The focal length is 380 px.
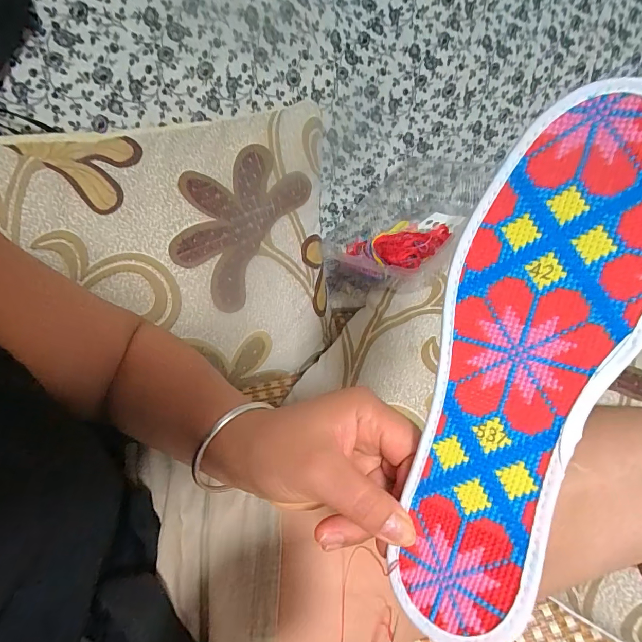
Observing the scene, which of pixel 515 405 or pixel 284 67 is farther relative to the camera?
pixel 284 67

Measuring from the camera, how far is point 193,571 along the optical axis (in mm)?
299

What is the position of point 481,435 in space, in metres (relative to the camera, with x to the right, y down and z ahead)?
(0.075, 0.054, 0.178)

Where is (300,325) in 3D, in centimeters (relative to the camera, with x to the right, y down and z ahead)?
(-2.7, 0.7, 49.8)

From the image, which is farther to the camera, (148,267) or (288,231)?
(288,231)

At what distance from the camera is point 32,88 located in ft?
1.441

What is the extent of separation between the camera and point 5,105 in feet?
1.420

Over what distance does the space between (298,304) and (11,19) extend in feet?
1.372

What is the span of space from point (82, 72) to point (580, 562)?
0.697m

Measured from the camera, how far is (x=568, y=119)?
173 millimetres

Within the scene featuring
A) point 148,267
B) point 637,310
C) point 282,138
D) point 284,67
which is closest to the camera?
point 637,310

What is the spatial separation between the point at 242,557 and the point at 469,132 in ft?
2.132

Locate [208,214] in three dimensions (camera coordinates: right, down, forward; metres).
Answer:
(-0.122, -0.114, 0.420)

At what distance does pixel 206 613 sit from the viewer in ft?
0.948

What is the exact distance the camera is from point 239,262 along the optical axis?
16.85 inches

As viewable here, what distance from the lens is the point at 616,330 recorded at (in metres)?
0.163

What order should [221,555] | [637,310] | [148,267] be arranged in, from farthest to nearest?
1. [148,267]
2. [221,555]
3. [637,310]

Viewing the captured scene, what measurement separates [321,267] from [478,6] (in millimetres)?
449

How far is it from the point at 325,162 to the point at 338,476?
0.486 meters

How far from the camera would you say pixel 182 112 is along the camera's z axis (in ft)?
1.581

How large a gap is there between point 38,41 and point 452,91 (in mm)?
522

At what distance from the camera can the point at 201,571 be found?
0.985 feet

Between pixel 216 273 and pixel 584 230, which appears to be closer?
pixel 584 230
